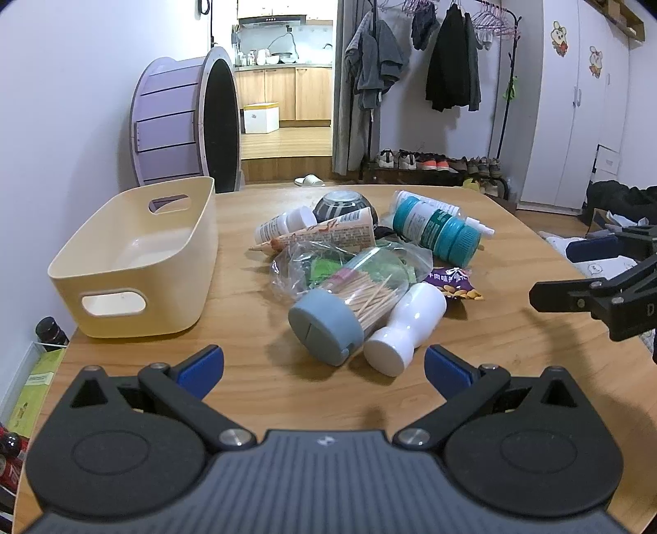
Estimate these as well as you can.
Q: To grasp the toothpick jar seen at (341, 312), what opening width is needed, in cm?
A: 4.3 centimetres
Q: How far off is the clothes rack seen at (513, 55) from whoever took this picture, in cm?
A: 140.5 centimetres
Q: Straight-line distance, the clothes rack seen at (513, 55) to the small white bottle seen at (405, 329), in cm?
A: 233.9 centimetres
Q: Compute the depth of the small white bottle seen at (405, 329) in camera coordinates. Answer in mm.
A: 193 millimetres
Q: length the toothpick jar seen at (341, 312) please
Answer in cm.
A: 9.4 centimetres
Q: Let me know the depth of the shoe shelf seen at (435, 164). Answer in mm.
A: 1804 millimetres
